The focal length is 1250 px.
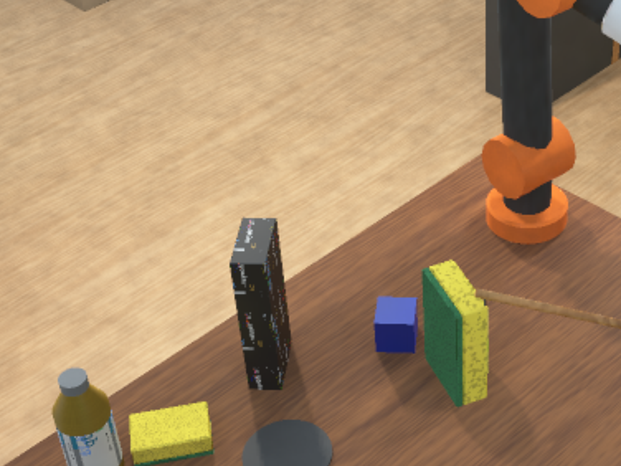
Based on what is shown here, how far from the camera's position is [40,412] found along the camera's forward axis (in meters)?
2.667

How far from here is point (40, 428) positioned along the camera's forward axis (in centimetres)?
263.0

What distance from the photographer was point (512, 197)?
1.638 meters

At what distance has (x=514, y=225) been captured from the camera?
166.0 cm

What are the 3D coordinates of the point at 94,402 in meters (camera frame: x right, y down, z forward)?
(-0.227, 0.179, 1.356)

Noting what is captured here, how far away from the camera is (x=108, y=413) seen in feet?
4.497

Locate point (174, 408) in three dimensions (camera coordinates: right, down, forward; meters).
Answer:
(-0.155, 0.201, 1.455)

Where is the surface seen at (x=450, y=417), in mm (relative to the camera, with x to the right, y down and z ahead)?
(162, 214, 1446)

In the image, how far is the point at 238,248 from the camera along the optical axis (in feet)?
4.610

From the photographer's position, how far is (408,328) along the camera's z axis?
59.36 inches

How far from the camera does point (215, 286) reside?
2.932 metres

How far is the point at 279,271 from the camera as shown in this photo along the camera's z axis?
1.472 meters
